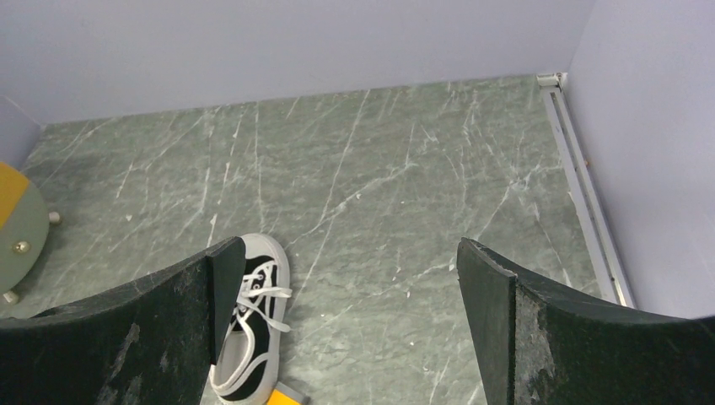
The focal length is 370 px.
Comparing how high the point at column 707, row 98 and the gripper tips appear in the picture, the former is higher.
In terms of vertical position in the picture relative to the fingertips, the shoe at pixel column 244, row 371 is further down.
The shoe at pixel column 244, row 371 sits 37 centimeters from the gripper's fingertips.
